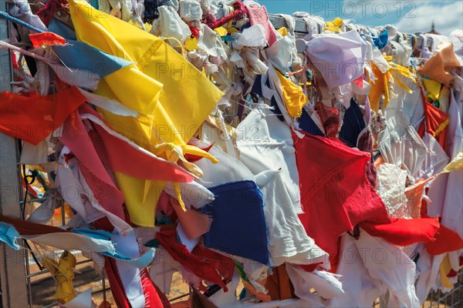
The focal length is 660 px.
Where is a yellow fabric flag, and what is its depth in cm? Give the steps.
Pixel: (62, 276)
Edges: (62, 252), (65, 302)
Apparent size = sqrt((65 - 62)**2 + (302 - 252)**2) = 50 px
Physical size ~ 10.2 cm
Depth = focal length * physical size / apparent size = 660 * 10.2 / 50 = 134.6 cm
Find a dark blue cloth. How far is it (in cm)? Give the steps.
Pixel: (238, 221)
Edges: (228, 183), (248, 258)
Apparent size = sqrt((248 - 228)**2 + (258 - 183)**2) = 78 px
Physical size ~ 17.1 cm
Depth = focal length * physical size / apparent size = 660 * 17.1 / 78 = 144.7 cm
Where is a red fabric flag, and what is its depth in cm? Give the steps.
Pixel: (334, 190)
Edges: (317, 136), (336, 255)
Apparent size = sqrt((336 - 317)**2 + (255 - 136)**2) = 121 px
Physical size ~ 31.4 cm
Depth = focal length * physical size / apparent size = 660 * 31.4 / 121 = 171.3 cm
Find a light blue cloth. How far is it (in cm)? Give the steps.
Pixel: (84, 53)
Edges: (49, 30), (115, 71)
Apparent size = sqrt((115 - 49)**2 + (71 - 30)**2) = 78 px
Physical size ~ 15.2 cm
Depth = focal length * physical size / apparent size = 660 * 15.2 / 78 = 128.6 cm
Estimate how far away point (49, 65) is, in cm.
131.6
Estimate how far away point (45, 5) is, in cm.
130.6
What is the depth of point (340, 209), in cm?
173.2
